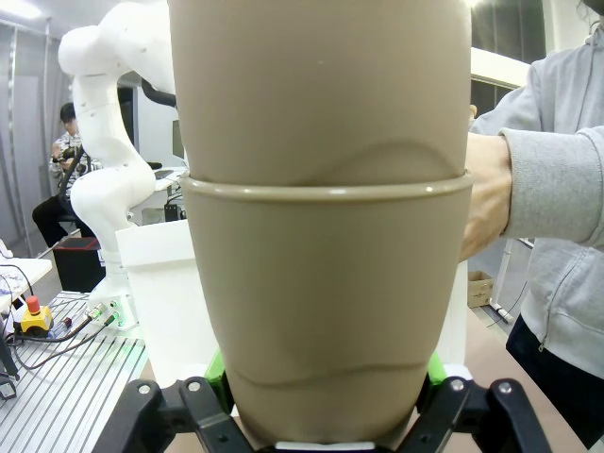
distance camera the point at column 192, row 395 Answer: Approx. 8.8 centimetres.
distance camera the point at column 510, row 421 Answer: Approx. 6.9 centimetres.
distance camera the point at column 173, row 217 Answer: Approx. 241.8 centimetres.
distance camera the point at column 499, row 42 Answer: Approx. 454.9 centimetres.
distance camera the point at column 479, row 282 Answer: Approx. 219.2 centimetres.
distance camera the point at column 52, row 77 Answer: Approx. 302.3 centimetres.
